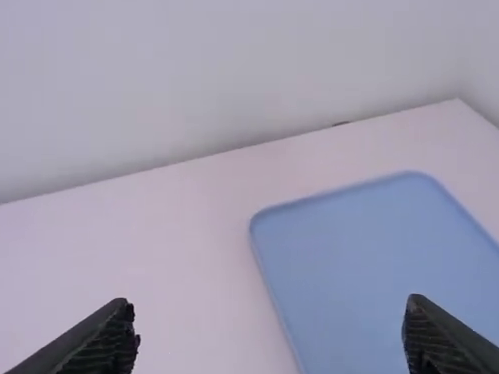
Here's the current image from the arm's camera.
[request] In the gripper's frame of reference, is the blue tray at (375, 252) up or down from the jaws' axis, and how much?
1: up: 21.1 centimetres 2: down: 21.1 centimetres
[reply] 2
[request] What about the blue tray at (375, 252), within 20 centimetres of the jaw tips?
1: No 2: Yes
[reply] 1
